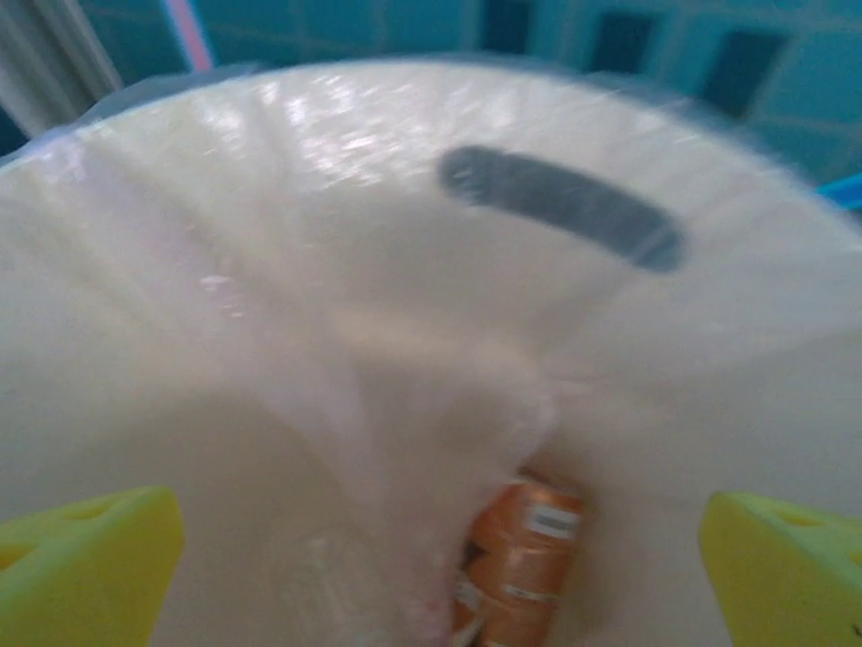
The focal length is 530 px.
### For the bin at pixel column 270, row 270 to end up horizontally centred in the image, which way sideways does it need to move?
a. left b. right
b

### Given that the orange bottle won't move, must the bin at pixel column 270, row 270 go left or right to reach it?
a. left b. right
b

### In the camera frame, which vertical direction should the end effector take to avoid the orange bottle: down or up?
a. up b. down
a

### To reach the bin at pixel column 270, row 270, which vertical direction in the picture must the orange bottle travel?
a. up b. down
a

